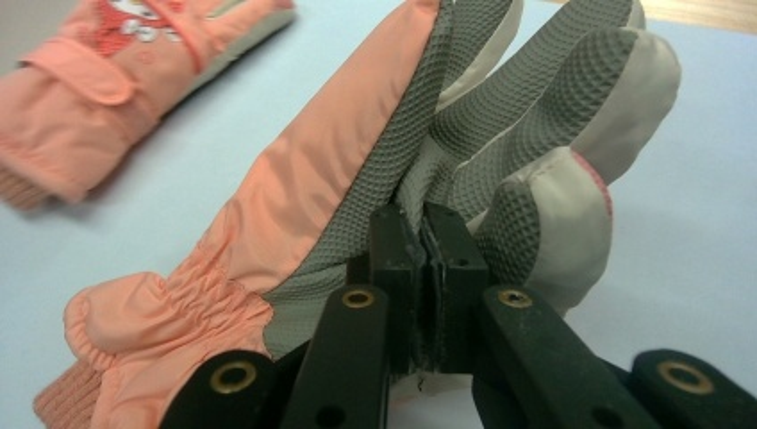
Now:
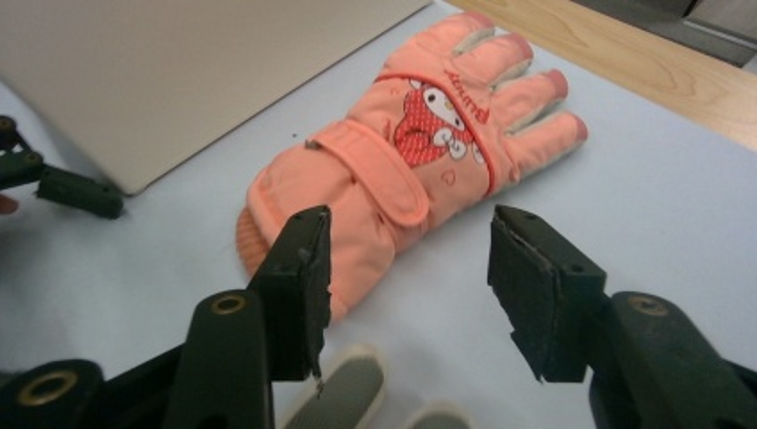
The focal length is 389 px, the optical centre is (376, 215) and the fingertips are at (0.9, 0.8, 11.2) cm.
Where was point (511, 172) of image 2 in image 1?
[212, 44]
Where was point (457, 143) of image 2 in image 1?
[147, 29]
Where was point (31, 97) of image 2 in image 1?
out of view
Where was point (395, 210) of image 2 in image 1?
[97, 93]
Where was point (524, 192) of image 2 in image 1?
[248, 65]
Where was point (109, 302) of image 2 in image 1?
out of view
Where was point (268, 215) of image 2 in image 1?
out of view
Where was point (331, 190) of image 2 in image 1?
[29, 91]
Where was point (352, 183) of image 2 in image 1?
[54, 82]
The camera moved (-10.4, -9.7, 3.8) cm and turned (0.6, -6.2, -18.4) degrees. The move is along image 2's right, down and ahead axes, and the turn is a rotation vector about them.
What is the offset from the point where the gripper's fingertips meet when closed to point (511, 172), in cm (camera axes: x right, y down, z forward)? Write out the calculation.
Match in image 1: (212, 44)
Lens distortion: small
Without the rotation = (212, 44) rotated by (-0.6, 6.2, 18.4) degrees = (318, 19)
Shift in x = 318 - 511 = -193 px
Pixels from centre = 318 - 376 = -58 px
Depth = (focal length * move right - pixels from centre * move ahead) / shift = (389 * (-10.4) - (-58) * 3.8) / (-193) = (-4045.6 - (-220.4)) / (-193) = -3825.2 / (-193) = 19.8 cm
Right of the camera = (x - centre x) * depth / focal length = (511 - 376) * 19.8 / 389 = 6.9 cm
Down from the camera = (y - centre y) * depth / focal length = (172 - 215) * 19.8 / 389 = -2.2 cm
From the fingertips = (right, down, depth) - fingertips = (6.9, -2.2, 19.8) - (0.9, 0.8, 11.2) = (6.0, -3.0, 8.6) cm
Between the fingers? no
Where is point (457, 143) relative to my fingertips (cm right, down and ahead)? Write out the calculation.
Match in image 1: (147, 29)
Lens distortion: small
Without the rotation = (147, 29) rotated by (-0.6, 6.2, 18.4) degrees = (265, -11)
Shift in x = 265 - 457 = -192 px
Pixels from centre = 265 - 376 = -111 px
Depth = (focal length * move right - pixels from centre * move ahead) / shift = (389 * (-10.4) - (-111) * 3.8) / (-192) = (-4045.6 - (-421.8)) / (-192) = -3623.8 / (-192) = 18.9 cm
Right of the camera = (x - centre x) * depth / focal length = (457 - 376) * 18.9 / 389 = 3.9 cm
Down from the camera = (y - centre y) * depth / focal length = (143 - 215) * 18.9 / 389 = -3.5 cm
From the fingertips = (right, down, depth) - fingertips = (3.9, -3.5, 18.9) - (0.9, 0.8, 11.2) = (3.0, -4.3, 7.7) cm
Between the fingers? no
